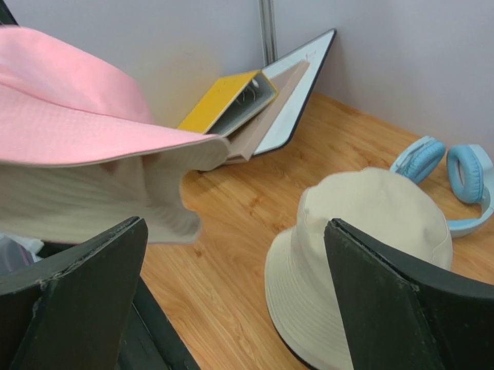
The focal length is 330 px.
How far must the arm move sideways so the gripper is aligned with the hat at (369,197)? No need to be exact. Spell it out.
six inches to the right
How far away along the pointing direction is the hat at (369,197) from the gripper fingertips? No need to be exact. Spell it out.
six inches
